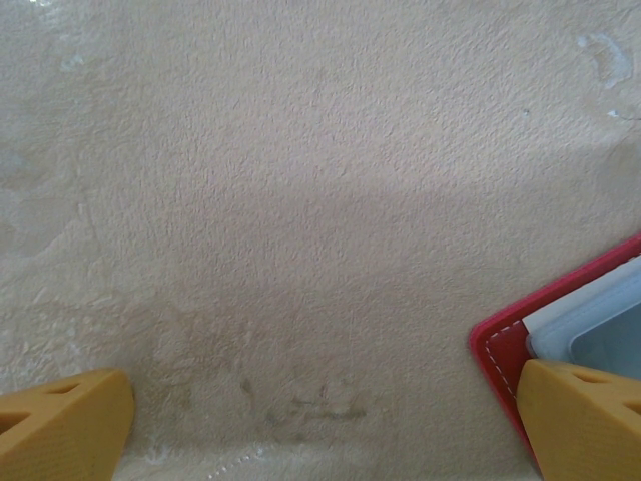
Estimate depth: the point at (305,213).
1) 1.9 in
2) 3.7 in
2
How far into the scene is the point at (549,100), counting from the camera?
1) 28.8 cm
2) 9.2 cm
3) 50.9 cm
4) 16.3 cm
2
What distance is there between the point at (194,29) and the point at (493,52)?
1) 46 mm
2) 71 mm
2
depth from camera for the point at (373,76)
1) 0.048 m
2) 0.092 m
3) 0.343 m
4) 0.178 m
2
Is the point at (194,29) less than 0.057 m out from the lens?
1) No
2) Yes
1
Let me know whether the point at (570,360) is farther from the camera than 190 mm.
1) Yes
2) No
2
